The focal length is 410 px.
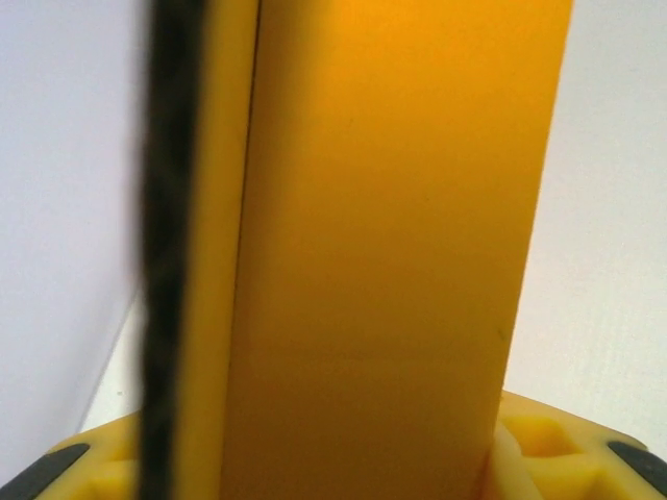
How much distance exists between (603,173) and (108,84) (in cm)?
53.9

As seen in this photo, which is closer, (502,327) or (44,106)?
(502,327)

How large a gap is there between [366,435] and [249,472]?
0.019m

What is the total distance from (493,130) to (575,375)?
0.219 metres

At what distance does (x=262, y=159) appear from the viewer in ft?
0.198

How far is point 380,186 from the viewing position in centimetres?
6.1

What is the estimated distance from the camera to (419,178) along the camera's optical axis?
6.1cm

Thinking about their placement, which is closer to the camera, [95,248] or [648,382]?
[648,382]

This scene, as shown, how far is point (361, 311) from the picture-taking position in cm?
6.3

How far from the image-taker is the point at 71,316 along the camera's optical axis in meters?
0.501

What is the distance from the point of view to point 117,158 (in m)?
0.526

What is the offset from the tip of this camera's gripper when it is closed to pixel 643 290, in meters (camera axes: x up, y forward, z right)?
(0.013, 0.130, 0.171)

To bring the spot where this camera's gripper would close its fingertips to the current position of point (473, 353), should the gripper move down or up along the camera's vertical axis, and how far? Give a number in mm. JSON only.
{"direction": "up", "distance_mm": 19}

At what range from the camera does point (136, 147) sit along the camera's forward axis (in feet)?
1.786

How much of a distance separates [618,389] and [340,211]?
22.8cm

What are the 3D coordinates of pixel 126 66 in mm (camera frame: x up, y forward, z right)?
(236, 520, -261)

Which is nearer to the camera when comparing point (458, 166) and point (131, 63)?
point (458, 166)

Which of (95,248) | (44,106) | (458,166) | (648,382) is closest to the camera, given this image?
(458,166)

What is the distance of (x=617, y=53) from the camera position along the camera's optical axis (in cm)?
27.6

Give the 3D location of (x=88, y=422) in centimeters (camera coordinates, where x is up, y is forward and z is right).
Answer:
(-20.3, 47.6, -28.5)

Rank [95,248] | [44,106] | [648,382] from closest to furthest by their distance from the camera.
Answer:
[648,382] → [44,106] → [95,248]

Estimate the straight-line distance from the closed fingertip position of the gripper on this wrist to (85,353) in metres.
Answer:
0.538

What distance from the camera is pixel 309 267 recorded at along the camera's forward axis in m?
0.062

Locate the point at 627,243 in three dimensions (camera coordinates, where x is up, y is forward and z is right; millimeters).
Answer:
(4, 235, 173)

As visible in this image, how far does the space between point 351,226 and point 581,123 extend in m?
0.284

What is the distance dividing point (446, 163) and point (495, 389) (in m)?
0.036

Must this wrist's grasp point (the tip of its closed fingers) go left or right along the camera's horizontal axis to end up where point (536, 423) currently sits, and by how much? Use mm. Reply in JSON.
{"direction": "right", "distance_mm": 33}
